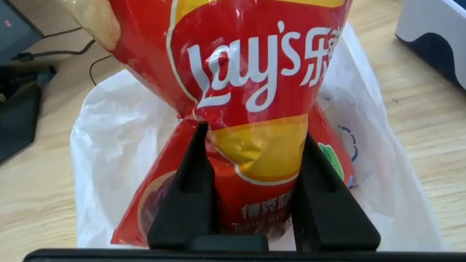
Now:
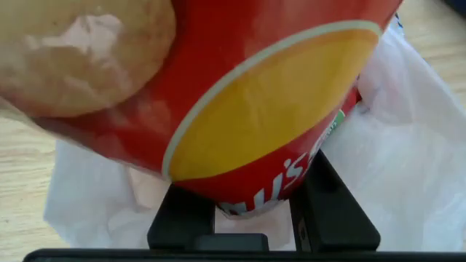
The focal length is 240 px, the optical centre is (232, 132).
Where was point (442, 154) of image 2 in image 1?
[431, 180]
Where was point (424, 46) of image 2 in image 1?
[409, 84]
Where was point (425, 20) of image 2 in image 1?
[407, 61]
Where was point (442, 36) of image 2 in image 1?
[423, 74]
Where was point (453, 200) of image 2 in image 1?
[444, 220]
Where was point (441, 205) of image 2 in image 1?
[435, 225]
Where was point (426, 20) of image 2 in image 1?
[408, 60]
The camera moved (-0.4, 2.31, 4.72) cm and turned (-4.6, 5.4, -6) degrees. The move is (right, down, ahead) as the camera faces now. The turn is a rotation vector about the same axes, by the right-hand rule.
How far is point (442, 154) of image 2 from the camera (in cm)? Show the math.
In image 1: (431, 180)
Lens distortion: small
Without the rotation = (431, 180) rotated by (4.6, -5.4, 6) degrees = (388, 175)
Disparity in x = 388 - 442 = -54 px
Pixels from centre = 388 - 232 = 156 px
Depth = (focal length × move right - pixels from centre × move ahead) / disparity = (240 × (-0.4) - 156 × 4.72) / (-54) = (-96 - 736.32) / (-54) = -832.32 / (-54) = 15.4 cm
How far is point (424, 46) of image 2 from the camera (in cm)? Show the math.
In image 1: (409, 84)
Lens distortion: small
Without the rotation = (409, 84) rotated by (4.6, -5.4, 6) degrees = (383, 84)
Disparity in x = 383 - 424 = -41 px
Pixels from centre = 383 - 232 = 151 px
Depth = (focal length × move right - pixels from centre × move ahead) / disparity = (240 × (-0.4) - 151 × 4.72) / (-41) = (-96 - 712.72) / (-41) = -808.72 / (-41) = 19.7 cm
